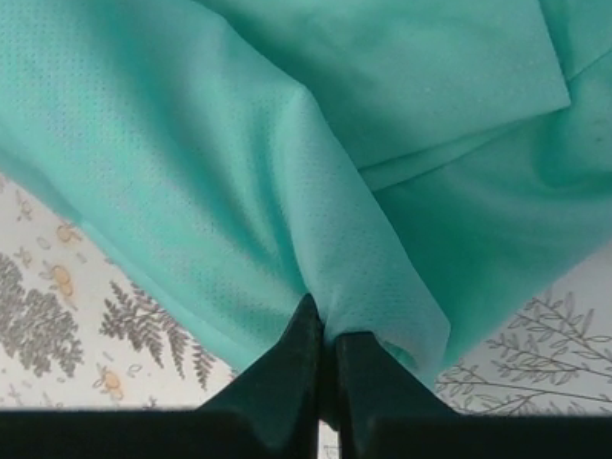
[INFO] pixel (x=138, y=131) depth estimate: 159 millimetres.
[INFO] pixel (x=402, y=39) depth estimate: 174 millimetres.
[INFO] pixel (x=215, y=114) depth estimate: 162 millimetres.
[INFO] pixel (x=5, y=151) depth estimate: 197 millimetres.
